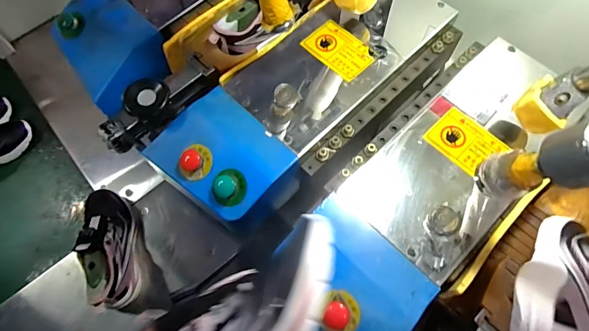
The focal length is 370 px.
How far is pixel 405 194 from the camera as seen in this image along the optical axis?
0.54 meters

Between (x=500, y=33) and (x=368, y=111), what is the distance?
1.408 feet

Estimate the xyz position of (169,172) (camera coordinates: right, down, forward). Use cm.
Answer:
(-20.8, 1.1, 61.2)

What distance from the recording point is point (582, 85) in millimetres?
484

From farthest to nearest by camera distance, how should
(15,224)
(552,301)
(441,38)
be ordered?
(15,224)
(441,38)
(552,301)

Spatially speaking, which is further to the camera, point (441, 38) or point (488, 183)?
point (441, 38)

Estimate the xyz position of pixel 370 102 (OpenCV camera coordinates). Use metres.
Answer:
(0.133, -0.110, 0.644)

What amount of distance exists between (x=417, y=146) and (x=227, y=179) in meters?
0.30

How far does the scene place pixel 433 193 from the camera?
54.2cm

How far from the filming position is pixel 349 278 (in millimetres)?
507

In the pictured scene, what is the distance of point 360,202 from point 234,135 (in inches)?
9.01

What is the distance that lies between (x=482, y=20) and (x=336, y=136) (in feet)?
1.68

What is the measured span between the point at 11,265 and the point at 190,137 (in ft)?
1.72

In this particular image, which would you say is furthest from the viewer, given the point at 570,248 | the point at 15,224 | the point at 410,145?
the point at 15,224

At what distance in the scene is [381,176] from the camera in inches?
21.91

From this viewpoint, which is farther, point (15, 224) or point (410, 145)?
point (15, 224)

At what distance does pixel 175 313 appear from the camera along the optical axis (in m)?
0.35

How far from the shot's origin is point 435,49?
68.0 cm

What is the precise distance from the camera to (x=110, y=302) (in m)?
0.66

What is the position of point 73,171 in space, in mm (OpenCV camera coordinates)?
(-529, 15, 877)

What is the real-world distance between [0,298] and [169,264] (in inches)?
14.28

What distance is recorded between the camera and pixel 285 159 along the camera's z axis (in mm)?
570

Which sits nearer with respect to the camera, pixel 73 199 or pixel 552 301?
pixel 552 301
